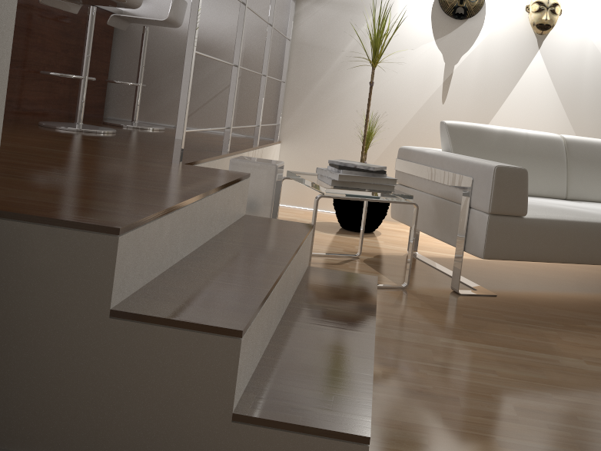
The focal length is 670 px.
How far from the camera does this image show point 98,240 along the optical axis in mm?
1269

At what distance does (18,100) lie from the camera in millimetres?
3634

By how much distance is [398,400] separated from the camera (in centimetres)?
181

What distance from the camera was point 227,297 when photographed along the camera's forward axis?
1447 mm

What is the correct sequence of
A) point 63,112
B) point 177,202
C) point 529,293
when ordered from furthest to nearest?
1. point 63,112
2. point 529,293
3. point 177,202

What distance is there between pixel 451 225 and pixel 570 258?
513 mm

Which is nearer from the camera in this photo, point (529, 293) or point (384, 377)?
point (384, 377)

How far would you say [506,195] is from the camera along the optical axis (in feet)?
9.01

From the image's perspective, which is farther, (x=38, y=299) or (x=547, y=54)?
(x=547, y=54)

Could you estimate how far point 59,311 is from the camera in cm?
130

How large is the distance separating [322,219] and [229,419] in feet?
10.4

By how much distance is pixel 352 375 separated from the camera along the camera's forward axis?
1527 millimetres

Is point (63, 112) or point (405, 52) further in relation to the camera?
point (405, 52)

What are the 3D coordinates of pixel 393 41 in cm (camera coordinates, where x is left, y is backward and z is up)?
(-64, -451, 126)

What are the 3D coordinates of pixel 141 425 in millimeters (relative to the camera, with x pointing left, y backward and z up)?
(291, -1314, -359)

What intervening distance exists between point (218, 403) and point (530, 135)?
274 centimetres

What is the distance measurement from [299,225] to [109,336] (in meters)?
1.16

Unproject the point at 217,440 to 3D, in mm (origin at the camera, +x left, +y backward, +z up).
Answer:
(149, -1299, -382)

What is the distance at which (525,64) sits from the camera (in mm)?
4422

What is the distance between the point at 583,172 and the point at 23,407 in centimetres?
311

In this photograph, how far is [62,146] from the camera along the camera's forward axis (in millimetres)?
2556

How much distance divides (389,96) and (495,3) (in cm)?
96

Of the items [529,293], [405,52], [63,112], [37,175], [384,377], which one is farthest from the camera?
[405,52]
